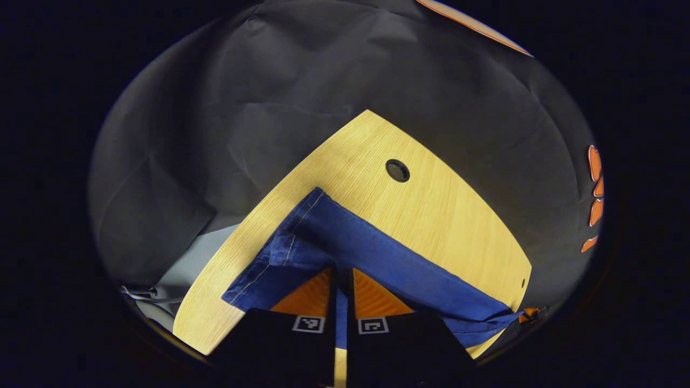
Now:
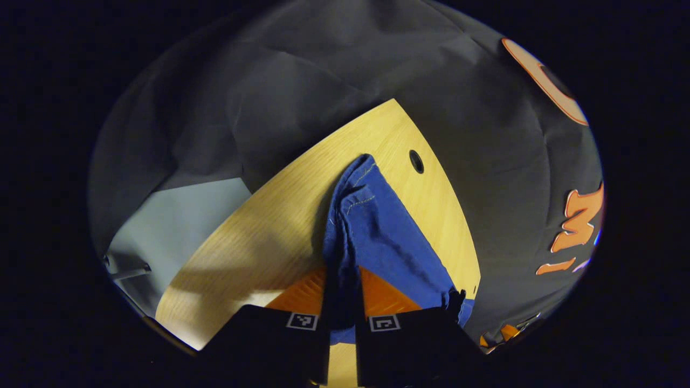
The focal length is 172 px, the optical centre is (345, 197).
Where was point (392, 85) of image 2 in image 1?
[359, 98]
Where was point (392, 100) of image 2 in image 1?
[365, 112]
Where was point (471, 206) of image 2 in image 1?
[493, 196]
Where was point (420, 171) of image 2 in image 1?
[404, 179]
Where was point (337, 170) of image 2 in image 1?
[287, 207]
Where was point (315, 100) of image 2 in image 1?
[299, 135]
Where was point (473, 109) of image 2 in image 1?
[442, 90]
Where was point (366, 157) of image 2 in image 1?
[314, 189]
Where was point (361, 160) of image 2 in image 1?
[310, 193]
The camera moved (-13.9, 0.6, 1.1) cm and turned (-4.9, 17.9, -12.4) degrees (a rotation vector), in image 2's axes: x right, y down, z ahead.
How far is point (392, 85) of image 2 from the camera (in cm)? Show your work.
Match in image 1: (359, 98)
Lens distortion: too large to triangulate
Estimated depth ≈ 34.6 cm
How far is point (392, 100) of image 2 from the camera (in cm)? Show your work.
Match in image 1: (365, 112)
Lens distortion: too large to triangulate
Estimated depth ≈ 38.0 cm
